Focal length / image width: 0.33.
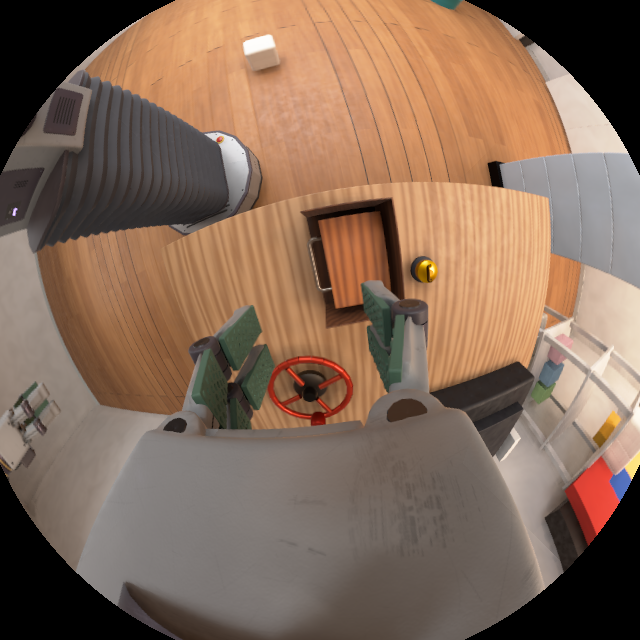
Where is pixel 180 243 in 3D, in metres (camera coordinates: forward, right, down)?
(0.453, -0.371, -0.204)

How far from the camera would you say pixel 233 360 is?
9.9cm

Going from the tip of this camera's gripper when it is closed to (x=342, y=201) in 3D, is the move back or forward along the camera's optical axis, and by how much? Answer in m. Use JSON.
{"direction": "forward", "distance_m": 0.292}

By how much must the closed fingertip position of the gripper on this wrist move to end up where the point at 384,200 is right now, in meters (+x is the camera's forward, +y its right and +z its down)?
(0.193, 0.118, -0.223)

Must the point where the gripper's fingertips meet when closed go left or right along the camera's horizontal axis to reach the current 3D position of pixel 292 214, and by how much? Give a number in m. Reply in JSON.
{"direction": "left", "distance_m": 0.058}

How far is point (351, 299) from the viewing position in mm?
424

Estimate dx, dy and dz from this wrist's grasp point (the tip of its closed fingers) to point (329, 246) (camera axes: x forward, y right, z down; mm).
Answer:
(253, 22, -150)

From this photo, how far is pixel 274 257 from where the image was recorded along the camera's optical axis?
1.560ft

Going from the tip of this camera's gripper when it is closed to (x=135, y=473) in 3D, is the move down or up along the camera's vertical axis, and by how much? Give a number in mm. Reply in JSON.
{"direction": "down", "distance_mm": 22}

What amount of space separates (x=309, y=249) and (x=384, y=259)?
150 mm

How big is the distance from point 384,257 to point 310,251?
14.8cm

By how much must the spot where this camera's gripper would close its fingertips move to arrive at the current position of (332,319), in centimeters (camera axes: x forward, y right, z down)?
(30.3, 3.0, -1.3)

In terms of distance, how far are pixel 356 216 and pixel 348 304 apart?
0.578 ft

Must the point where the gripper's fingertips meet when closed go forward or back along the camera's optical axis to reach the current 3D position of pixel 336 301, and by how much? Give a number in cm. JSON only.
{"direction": "forward", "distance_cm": 29.8}

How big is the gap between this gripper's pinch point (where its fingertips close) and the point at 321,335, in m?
0.431

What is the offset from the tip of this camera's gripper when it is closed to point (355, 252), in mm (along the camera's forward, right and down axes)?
(257, 72, -140)

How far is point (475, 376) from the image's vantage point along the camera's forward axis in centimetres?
62.9

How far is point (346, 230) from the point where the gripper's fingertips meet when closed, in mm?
304

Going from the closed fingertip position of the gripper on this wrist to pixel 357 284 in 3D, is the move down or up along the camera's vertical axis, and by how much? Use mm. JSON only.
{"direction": "up", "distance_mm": 82}

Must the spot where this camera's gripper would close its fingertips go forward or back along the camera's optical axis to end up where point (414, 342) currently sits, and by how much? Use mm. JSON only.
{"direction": "back", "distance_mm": 64}
